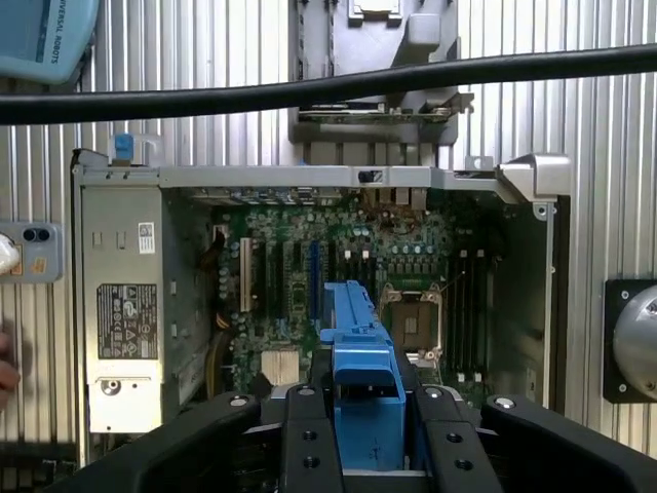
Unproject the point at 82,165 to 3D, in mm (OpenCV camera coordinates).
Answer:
(-204, -71, 333)

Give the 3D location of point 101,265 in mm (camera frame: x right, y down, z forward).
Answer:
(-190, 12, 335)

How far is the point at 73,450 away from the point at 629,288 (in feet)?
2.42

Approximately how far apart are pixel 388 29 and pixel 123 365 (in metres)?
0.46

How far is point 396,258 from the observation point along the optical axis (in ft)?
1.60

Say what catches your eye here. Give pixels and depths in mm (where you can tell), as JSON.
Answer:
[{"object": "black cable", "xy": [256, 93]}, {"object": "processor socket", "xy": [411, 325], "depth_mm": 490}]

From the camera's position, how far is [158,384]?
34.1cm

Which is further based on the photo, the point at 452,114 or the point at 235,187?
the point at 452,114

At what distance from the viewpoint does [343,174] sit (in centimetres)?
33.2

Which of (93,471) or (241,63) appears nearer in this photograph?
(93,471)

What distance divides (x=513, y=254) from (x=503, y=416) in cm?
35.6

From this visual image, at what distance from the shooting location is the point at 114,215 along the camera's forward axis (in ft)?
1.09

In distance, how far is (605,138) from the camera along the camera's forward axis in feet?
1.65

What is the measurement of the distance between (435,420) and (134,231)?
30.9 centimetres

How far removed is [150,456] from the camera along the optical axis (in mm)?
80

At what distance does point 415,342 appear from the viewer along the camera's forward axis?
490 millimetres

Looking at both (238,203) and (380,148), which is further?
(380,148)

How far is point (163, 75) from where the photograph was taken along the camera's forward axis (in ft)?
1.61
